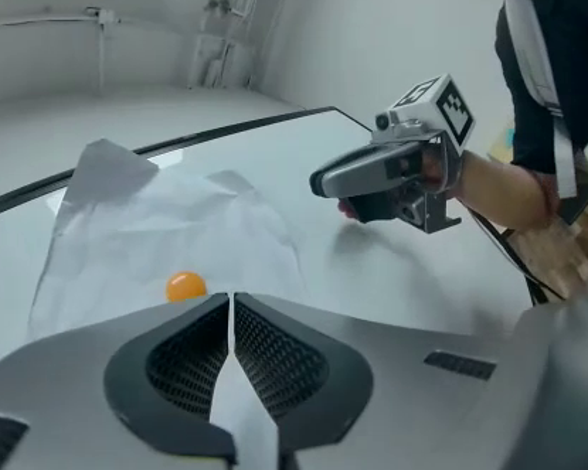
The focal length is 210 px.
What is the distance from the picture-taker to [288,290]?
18.9cm

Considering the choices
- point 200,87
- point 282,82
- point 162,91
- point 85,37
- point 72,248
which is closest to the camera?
point 72,248

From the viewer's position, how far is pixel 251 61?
1.786 m

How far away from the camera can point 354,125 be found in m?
0.630

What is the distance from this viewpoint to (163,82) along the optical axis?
123.1 centimetres

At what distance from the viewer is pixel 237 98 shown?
161.5cm

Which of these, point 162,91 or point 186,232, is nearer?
point 186,232

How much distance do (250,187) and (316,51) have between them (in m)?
2.256

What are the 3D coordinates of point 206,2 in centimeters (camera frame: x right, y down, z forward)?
(-55.4, -178.5, 93.7)

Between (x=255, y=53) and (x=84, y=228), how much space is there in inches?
99.04

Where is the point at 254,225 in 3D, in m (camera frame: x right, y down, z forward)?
(-0.039, -0.009, 0.212)

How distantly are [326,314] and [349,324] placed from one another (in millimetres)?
11

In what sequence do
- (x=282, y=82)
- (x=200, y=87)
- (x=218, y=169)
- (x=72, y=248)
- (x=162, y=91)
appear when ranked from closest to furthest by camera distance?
(x=72, y=248) → (x=218, y=169) → (x=162, y=91) → (x=200, y=87) → (x=282, y=82)

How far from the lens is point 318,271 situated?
0.216 metres

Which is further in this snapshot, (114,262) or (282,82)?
(282,82)

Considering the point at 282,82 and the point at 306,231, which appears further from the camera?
the point at 282,82

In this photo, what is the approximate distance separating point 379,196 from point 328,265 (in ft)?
0.327

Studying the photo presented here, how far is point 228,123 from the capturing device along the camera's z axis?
1.200 metres

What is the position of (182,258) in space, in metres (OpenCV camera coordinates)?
(-0.088, 0.022, 0.158)

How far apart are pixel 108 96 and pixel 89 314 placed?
1509 mm

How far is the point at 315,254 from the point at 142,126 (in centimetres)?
110.0

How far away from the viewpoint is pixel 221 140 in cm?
27.4

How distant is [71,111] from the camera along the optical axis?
0.590 m
